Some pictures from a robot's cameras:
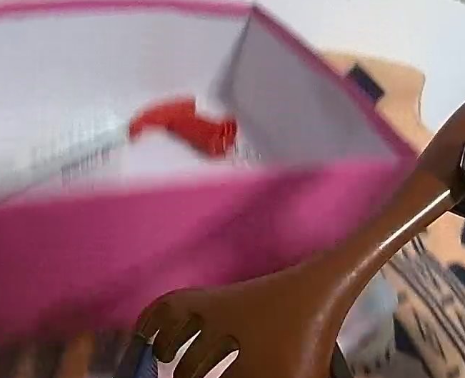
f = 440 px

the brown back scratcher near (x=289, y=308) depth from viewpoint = 10.5 cm.
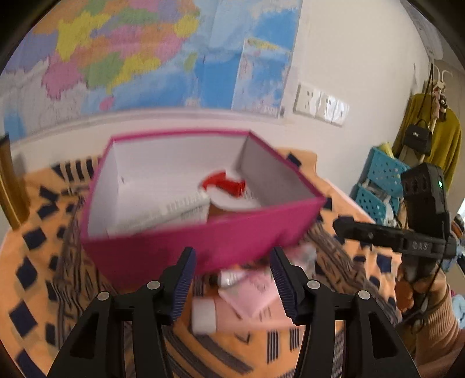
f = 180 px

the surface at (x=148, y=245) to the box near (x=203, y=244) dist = 5.3 cm.
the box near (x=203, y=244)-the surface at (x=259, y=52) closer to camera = The box near (x=203, y=244).
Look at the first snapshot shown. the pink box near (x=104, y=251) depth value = 17.7 cm.
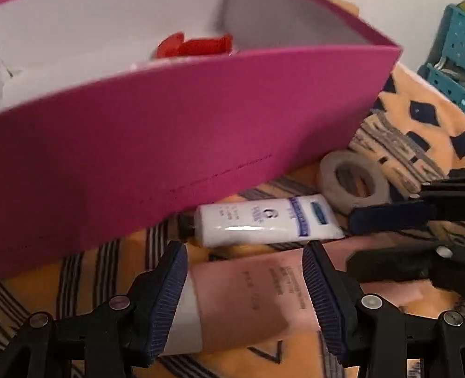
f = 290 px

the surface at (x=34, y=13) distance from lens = 19.7 cm.
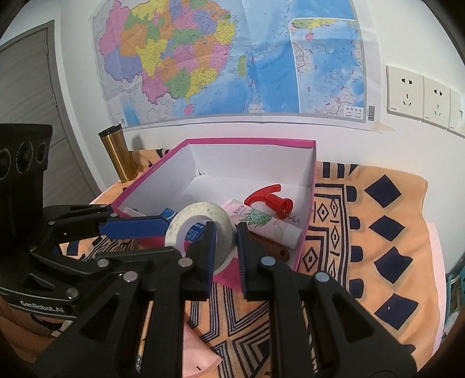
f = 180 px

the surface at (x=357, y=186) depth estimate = 27.3 cm.
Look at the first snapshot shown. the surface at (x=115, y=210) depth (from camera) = 16.4 cm.
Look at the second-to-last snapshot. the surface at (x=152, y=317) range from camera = 7.4 cm.
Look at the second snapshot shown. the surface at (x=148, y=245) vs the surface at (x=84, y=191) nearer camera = The surface at (x=148, y=245).
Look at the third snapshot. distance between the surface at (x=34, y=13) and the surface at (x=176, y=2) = 16.2 cm.
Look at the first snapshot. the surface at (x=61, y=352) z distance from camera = 20.7 cm.
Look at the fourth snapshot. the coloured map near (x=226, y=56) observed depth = 29.7 cm.
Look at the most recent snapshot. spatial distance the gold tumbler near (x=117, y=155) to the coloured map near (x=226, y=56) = 44.0 cm.
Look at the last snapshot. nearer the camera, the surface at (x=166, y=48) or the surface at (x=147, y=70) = The surface at (x=166, y=48).
